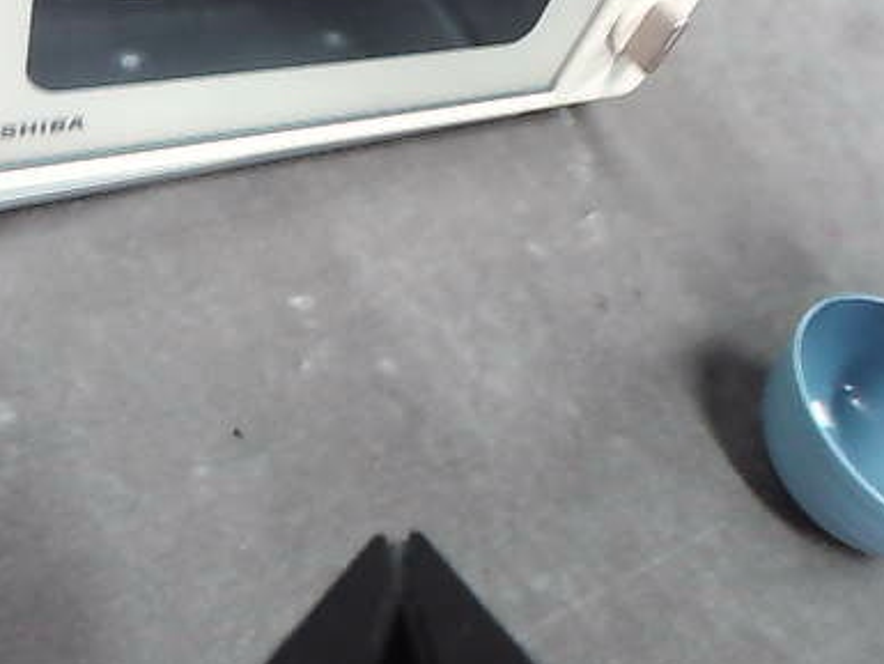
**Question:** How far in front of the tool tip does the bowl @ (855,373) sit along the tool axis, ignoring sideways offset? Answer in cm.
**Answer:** 34.0 centimeters ahead.

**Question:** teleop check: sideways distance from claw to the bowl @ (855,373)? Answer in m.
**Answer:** 0.209 meters right to line up with the bowl @ (855,373).

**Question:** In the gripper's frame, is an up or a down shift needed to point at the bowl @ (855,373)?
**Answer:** In the gripper's own frame, pointing straight at the bowl @ (855,373) requires the gripper to move down.

